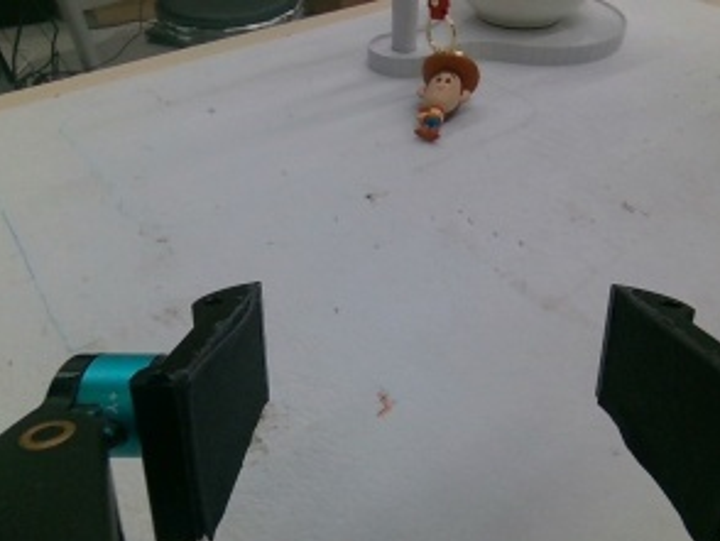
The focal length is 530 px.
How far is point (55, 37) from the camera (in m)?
1.82
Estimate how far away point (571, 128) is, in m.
0.36
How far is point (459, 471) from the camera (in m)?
0.19
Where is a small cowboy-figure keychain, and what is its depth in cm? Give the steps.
Position in the image: (449, 67)
Endpoints: (422, 69), (478, 75)
Apparent size = √((478 - 422)² + (75 - 69)²) = 56 px
True size ≈ 3.9 cm
Distance = focal length · true size / apparent size = 530 · 3.9 / 56 = 36.9 cm
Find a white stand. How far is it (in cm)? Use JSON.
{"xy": [581, 40], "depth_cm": 44.1}
